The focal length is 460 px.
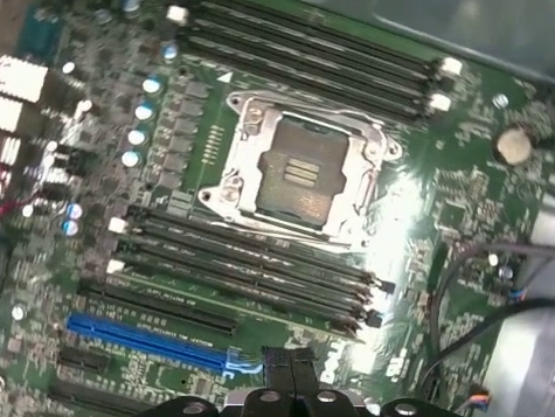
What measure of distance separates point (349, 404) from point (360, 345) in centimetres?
16.6

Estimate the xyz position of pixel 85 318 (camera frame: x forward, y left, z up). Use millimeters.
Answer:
(248, 105, -60)

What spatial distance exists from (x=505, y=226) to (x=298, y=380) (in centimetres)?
19.8

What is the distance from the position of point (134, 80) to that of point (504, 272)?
0.24 metres

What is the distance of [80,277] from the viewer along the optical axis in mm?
254

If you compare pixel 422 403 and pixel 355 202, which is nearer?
pixel 422 403

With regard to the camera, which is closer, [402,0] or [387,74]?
[402,0]

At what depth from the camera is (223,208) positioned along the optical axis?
0.26 metres

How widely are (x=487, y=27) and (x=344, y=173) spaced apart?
0.10 metres

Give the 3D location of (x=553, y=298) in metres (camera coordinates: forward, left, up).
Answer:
(0.281, -0.170, -0.056)

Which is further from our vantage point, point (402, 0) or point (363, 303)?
point (363, 303)

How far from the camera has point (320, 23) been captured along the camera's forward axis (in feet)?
0.85

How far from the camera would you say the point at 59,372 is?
0.835ft

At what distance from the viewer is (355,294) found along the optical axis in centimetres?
26.2

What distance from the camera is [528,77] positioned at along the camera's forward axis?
268mm

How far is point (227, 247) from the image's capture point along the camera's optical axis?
0.26 metres

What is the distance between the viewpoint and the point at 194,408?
0.10 m

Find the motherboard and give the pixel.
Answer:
(402, 234)
